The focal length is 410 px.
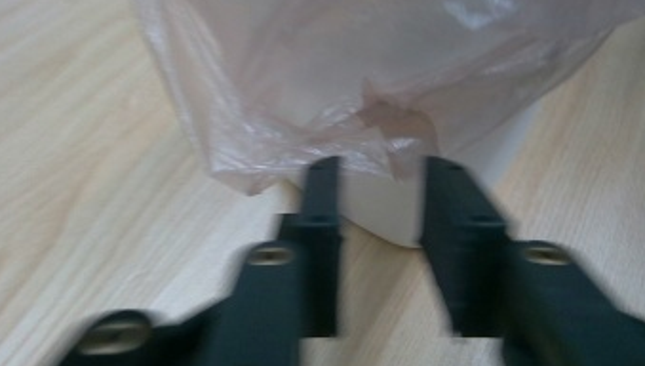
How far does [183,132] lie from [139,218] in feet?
0.179

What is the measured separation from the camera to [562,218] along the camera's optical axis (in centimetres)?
17.3

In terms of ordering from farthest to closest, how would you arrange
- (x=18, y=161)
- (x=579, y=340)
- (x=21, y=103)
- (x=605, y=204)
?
(x=21, y=103)
(x=18, y=161)
(x=605, y=204)
(x=579, y=340)

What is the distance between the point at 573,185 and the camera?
0.594ft

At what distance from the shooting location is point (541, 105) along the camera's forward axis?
0.213 metres

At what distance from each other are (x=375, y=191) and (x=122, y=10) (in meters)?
0.257

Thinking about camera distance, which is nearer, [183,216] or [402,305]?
[402,305]

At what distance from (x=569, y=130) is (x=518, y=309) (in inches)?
6.59

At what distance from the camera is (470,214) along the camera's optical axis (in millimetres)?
82

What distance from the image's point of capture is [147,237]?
7.69 inches

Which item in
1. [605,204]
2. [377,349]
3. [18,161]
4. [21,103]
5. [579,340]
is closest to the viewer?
[579,340]

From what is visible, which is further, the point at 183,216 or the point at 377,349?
the point at 183,216

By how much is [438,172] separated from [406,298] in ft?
0.246

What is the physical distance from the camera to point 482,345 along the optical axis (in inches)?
5.82

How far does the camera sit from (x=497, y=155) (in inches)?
7.64

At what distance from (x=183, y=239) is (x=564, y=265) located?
6.39 inches

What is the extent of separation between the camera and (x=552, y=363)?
0.056 metres

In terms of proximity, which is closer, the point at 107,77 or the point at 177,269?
the point at 177,269

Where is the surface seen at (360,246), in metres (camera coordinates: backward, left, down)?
(-0.178, -0.017, 0.028)

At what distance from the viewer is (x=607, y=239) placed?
0.164 m

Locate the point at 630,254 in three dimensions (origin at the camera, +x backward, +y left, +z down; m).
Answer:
(-0.159, -0.126, 0.029)

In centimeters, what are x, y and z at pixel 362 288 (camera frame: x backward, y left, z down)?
(-16.7, -1.6, 4.3)

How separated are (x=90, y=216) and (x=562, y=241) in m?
0.217
